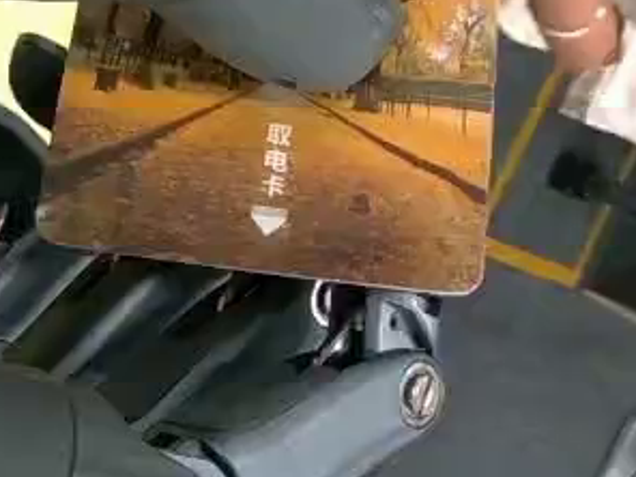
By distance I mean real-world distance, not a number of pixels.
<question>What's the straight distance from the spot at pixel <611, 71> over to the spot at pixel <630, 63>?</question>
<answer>0.02 m</answer>
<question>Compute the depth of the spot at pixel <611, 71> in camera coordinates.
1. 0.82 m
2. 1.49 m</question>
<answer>1. 0.82 m</answer>
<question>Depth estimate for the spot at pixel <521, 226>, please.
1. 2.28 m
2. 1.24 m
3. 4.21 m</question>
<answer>1. 2.28 m</answer>
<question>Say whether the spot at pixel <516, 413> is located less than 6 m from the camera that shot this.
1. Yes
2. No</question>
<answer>1. Yes</answer>
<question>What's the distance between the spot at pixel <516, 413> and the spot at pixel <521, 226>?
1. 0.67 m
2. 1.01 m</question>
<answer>1. 0.67 m</answer>
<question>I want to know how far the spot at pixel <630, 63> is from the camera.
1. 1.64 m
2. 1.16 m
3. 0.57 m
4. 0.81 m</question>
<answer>4. 0.81 m</answer>
